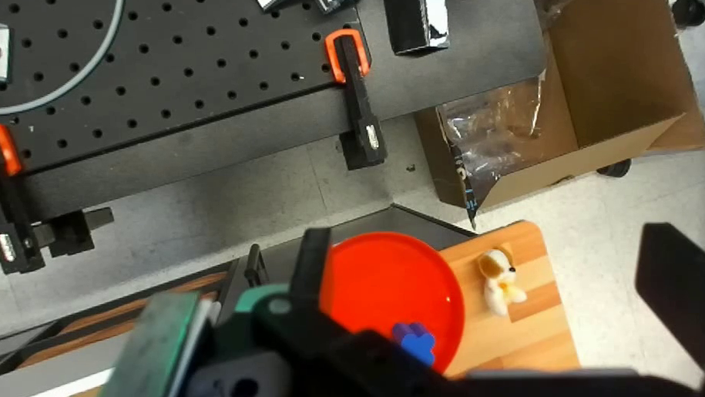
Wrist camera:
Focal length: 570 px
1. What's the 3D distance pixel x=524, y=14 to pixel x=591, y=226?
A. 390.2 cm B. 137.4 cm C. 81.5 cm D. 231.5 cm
C.
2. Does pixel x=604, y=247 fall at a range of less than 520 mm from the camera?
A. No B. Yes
A.
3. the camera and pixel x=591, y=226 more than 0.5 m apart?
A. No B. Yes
B.
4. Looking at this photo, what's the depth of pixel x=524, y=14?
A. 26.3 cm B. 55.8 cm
B.
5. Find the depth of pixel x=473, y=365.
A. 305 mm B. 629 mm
B.
